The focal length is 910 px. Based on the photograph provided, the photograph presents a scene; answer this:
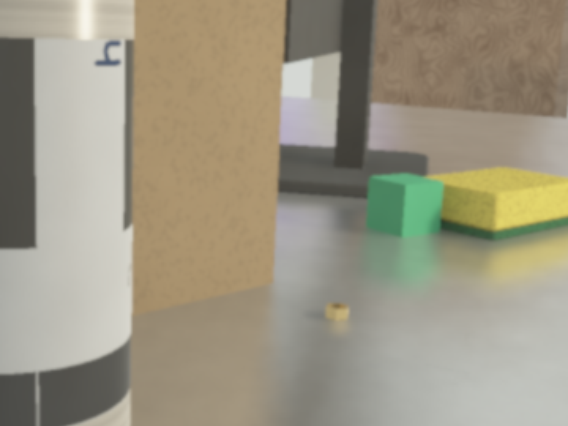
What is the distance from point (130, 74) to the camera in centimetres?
25.5

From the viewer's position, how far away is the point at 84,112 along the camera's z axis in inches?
9.35

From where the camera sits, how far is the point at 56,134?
0.23m

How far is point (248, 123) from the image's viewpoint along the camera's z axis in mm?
427

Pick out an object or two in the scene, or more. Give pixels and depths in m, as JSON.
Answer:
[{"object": "cube", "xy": [404, 204], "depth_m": 0.568}, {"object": "sponge", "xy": [508, 202], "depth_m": 0.577}, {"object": "bottle", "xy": [7, 139], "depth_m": 0.228}]

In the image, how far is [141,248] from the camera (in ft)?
1.29

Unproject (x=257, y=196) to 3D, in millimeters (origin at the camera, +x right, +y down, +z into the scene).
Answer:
(-13, -8, 440)

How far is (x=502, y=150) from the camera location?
1.02m

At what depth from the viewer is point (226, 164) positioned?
1.383 ft

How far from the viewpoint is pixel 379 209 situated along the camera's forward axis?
0.59 m
